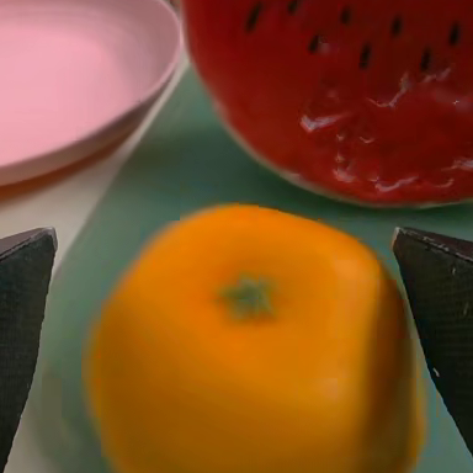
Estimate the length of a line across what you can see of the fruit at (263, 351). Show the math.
True size ≈ 6.3 cm
Edge pixels: (89, 351), (413, 351)
Apparent size = 413 - 89 = 324 px
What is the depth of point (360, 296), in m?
0.089
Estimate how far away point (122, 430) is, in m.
0.090
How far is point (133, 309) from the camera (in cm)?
9.5
